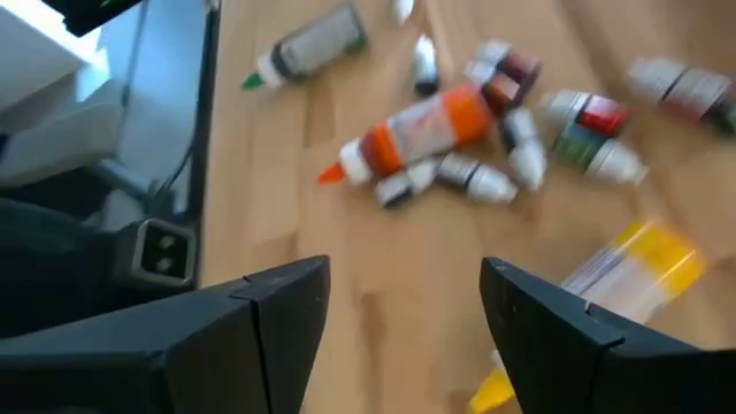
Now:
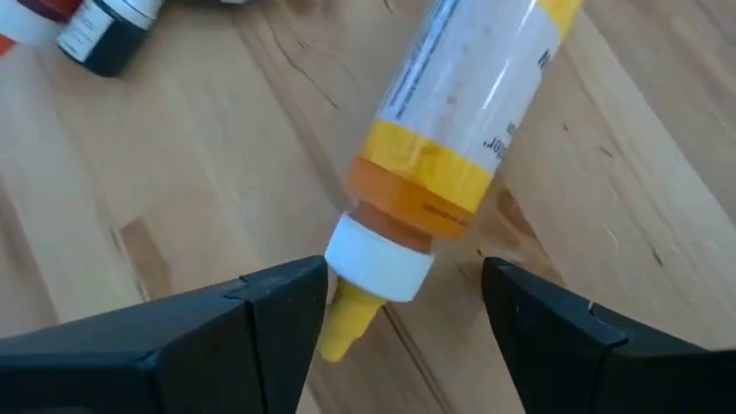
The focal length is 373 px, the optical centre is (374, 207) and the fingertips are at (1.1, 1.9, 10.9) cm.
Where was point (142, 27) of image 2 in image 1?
[416, 194]
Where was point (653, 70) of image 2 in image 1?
out of view
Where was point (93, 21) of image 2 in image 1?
[400, 187]
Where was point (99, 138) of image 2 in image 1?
[366, 239]
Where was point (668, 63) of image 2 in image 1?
out of view
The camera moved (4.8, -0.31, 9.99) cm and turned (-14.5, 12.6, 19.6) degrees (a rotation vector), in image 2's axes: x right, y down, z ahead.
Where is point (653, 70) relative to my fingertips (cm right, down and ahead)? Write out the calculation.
Match in image 1: out of view, so can't triangulate
Estimated depth ≈ 10.3 cm
Right of the camera = (x - centre x) · depth / focal length = (653 - 374) · 10.3 / 373 = 7.7 cm
Down from the camera = (y - centre y) · depth / focal length = (70 - 207) · 10.3 / 373 = -3.8 cm
From the fingertips = (right, down, depth) - fingertips = (7.7, -3.8, 10.3) - (1.1, 1.9, 10.9) = (6.6, -5.7, -0.6) cm
Between the fingers? no
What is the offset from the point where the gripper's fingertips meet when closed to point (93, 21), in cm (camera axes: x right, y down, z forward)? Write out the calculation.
Match in image 1: (400, 187)
Lens distortion: small
Without the rotation = (400, 187) rotated by (14.5, -12.6, -19.6) degrees = (292, 96)
Disparity in x = 292 - 93 = 199 px
Pixels from centre = 292 - 374 = -82 px
Depth = (focal length · move right - pixels from centre · move ahead) / disparity = (373 · 4.8 - (-82) · 9.99) / 199 = (1790.4 - (-819.18)) / 199 = 2609.58 / 199 = 13.1 cm
Right of the camera = (x - centre x) · depth / focal length = (93 - 374) · 13.1 / 373 = -9.9 cm
Down from the camera = (y - centre y) · depth / focal length = (21 - 207) · 13.1 / 373 = -6.5 cm
From the fingertips = (right, down, depth) - fingertips = (-9.9, -6.5, 13.1) - (1.1, 1.9, 10.9) = (-11.0, -8.4, 2.2) cm
Between the fingers? no
